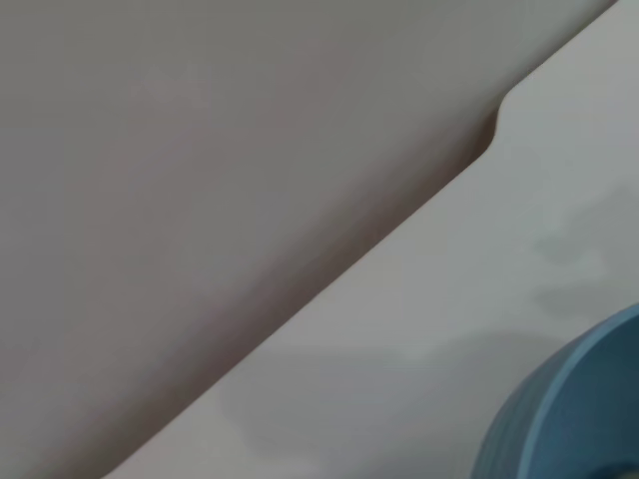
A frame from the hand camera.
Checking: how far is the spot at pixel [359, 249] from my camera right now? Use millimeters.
437 millimeters.
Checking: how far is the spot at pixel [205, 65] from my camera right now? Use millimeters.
250 millimeters.
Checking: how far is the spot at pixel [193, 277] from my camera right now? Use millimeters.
328 millimeters.
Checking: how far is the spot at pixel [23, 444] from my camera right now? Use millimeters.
313 millimeters.
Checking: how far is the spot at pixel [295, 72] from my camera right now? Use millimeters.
289 millimeters.
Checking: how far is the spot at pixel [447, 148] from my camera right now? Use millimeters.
443 millimeters.
